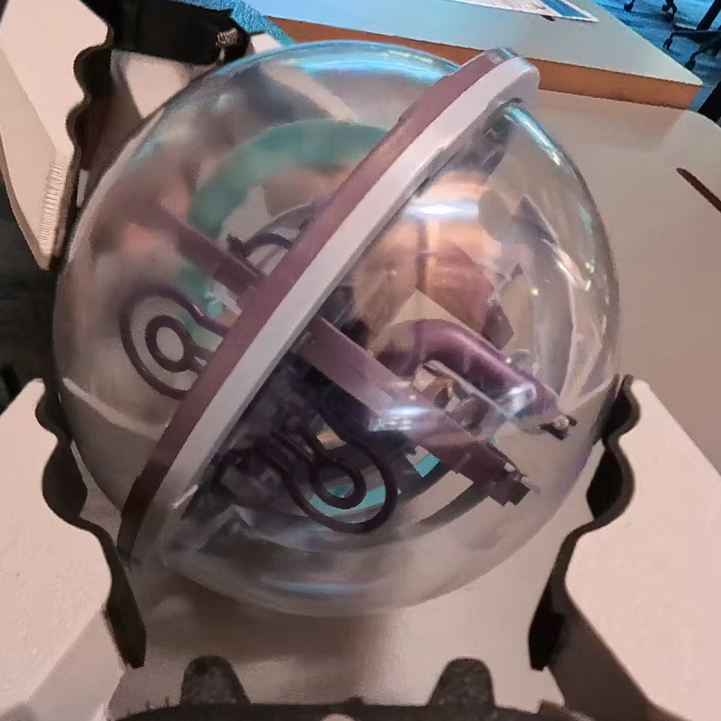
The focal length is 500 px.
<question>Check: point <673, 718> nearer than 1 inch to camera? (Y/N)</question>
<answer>N.</answer>
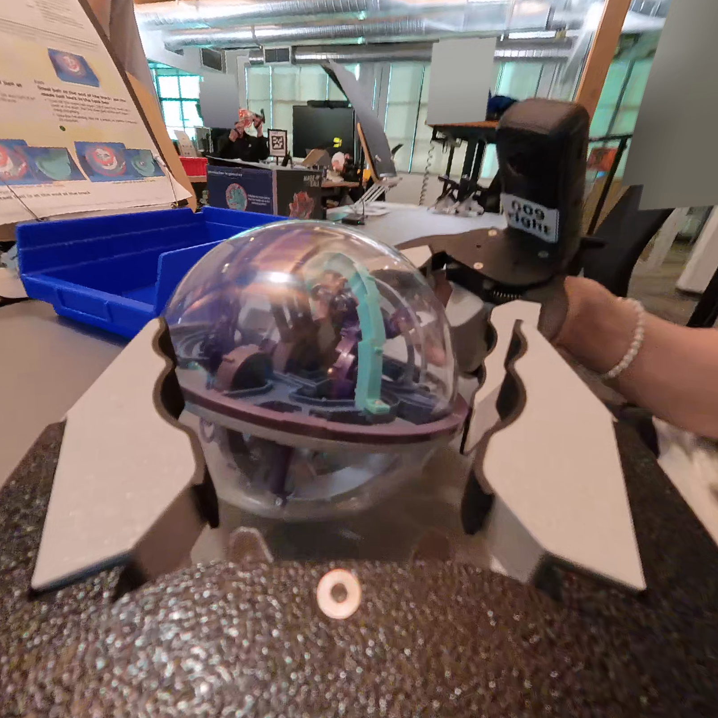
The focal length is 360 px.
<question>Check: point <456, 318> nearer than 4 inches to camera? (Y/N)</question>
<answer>N.</answer>
